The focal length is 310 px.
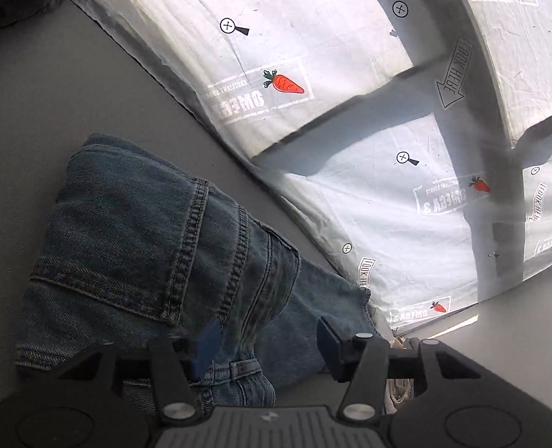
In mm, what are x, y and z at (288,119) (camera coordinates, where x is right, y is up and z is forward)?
(22, 185, 519)

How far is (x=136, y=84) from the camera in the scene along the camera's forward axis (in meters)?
0.378

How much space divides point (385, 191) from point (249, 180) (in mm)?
285

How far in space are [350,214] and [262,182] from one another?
0.229m

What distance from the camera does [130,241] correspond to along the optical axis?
0.566ft

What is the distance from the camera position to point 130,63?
0.387 meters

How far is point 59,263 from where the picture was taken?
145 mm

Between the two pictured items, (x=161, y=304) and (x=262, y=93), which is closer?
(x=161, y=304)

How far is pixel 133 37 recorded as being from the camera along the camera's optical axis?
1.299 feet

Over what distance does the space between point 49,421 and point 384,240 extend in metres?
0.771

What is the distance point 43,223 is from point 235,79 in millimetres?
407

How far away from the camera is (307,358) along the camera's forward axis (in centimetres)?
36.4

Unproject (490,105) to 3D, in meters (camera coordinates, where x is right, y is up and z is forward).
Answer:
(0.425, 0.246, 0.463)

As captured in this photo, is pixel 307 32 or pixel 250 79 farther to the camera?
pixel 250 79

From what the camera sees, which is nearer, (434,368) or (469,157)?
(434,368)

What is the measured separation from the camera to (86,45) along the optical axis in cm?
31.0

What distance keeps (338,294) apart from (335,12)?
1.833ft

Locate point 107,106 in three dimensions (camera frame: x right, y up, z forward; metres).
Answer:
(-0.197, 0.144, 0.304)

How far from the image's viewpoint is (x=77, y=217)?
16.3 centimetres

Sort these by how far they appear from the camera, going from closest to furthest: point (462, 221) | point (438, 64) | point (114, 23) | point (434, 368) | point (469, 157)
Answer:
point (434, 368) < point (114, 23) < point (438, 64) < point (469, 157) < point (462, 221)

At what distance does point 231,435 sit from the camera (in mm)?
50

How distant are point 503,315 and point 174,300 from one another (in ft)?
3.627

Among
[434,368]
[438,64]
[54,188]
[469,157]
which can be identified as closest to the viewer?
[434,368]
